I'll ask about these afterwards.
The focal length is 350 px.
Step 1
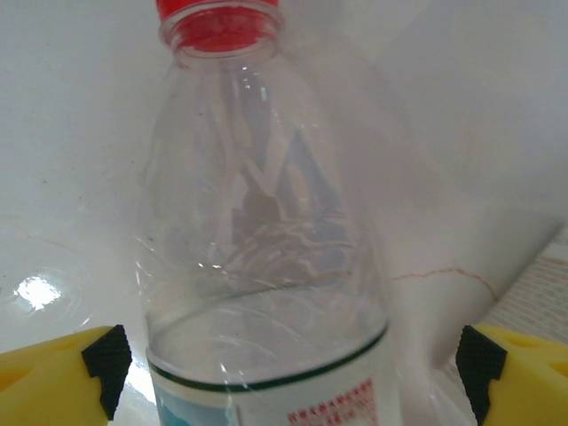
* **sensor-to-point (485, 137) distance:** 5.1 inches.
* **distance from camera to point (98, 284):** 4.9 inches.
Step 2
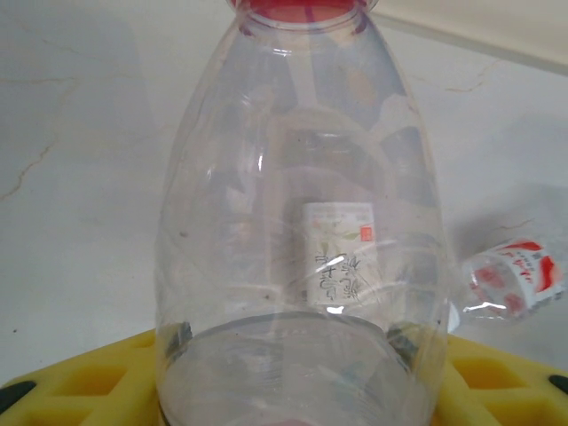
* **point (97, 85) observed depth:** 12.3 inches.
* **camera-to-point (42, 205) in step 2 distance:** 10.8 inches.
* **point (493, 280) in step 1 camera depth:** 5.3 inches.
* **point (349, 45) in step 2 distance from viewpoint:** 15.5 inches.
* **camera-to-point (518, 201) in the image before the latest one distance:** 5.3 inches.
